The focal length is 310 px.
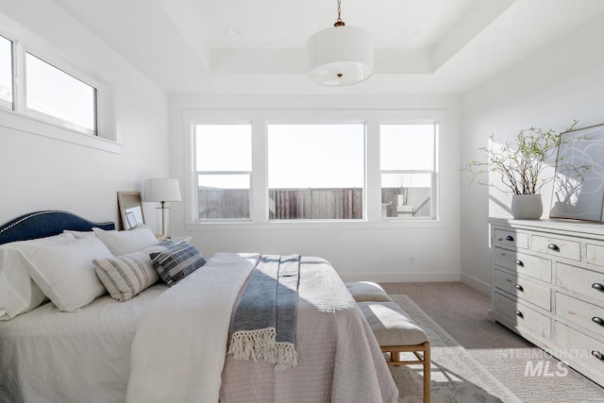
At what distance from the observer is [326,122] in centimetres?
451

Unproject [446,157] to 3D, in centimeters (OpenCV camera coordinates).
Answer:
(209, -64, 446)

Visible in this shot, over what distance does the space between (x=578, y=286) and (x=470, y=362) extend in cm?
91

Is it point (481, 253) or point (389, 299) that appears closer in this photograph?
point (389, 299)

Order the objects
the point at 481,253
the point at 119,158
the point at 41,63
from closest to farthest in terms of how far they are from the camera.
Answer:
the point at 41,63, the point at 119,158, the point at 481,253

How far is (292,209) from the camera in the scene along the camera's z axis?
459cm

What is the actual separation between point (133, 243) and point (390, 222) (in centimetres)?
331

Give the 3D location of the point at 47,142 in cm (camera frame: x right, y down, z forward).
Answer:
(-185, -43, 224)

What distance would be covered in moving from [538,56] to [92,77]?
170 inches

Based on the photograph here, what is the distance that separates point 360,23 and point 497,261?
8.96 feet

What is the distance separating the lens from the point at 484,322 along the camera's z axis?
3049 mm

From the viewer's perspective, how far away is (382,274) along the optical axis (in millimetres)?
4453

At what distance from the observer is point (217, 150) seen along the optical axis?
14.9 feet

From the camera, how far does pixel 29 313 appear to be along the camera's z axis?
5.35 feet

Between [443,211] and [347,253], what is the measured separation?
1.51 meters

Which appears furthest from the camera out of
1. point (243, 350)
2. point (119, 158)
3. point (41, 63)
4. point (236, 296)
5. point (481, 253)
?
point (481, 253)

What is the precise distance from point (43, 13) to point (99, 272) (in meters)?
1.91

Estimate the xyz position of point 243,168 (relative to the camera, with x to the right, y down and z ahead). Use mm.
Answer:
(-850, -484, 4520)

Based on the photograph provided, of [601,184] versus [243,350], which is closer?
[243,350]

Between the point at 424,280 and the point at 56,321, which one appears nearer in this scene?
the point at 56,321

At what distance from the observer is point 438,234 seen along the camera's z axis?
448 centimetres

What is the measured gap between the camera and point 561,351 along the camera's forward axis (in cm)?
225

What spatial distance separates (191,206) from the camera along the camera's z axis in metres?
4.42
